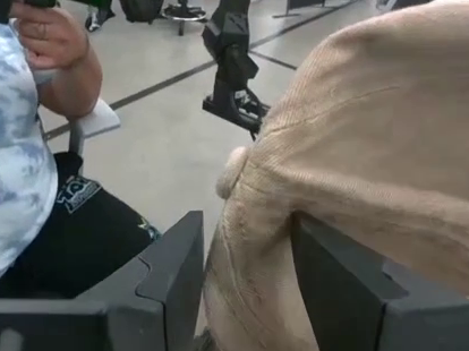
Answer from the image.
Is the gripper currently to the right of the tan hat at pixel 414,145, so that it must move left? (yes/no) No.
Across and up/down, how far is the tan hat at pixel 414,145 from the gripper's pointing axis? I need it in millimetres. 49 mm to the right, then 22 mm up.
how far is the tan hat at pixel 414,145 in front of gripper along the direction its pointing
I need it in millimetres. About 8 mm.
